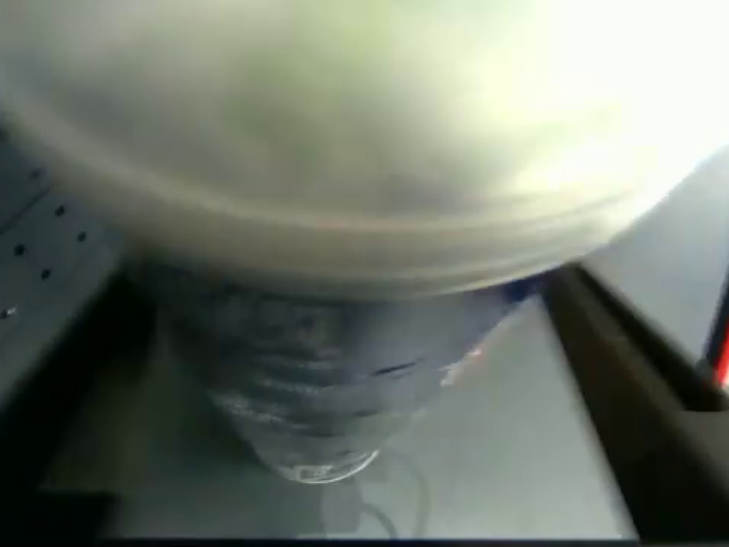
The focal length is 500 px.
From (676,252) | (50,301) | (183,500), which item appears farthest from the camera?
(676,252)

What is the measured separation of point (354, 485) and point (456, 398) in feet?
0.197

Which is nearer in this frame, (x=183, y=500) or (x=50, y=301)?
(x=183, y=500)

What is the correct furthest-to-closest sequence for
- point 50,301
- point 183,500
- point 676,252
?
point 676,252 > point 50,301 > point 183,500

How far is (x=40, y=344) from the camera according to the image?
0.229m

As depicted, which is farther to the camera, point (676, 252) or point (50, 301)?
point (676, 252)

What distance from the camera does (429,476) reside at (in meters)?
0.213

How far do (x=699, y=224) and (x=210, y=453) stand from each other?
0.280 metres

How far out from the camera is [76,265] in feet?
0.794

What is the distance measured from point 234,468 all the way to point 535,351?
14.8 centimetres

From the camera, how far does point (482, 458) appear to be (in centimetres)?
21.8

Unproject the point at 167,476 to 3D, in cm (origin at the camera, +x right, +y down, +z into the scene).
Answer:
(-8.3, 8.6, 20.1)

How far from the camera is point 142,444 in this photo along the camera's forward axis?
0.674 ft

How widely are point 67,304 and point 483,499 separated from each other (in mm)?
219

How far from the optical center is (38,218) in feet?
0.701

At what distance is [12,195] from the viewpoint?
0.198m

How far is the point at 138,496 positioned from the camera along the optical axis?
0.196m

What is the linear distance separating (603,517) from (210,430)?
0.168 m

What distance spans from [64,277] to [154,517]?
0.126 meters

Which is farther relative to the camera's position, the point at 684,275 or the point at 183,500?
the point at 684,275

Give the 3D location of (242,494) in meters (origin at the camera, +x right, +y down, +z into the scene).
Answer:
(-0.051, 0.092, 0.201)

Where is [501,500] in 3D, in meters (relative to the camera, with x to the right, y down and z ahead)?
(0.056, 0.094, 0.211)

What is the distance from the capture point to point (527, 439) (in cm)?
22.4
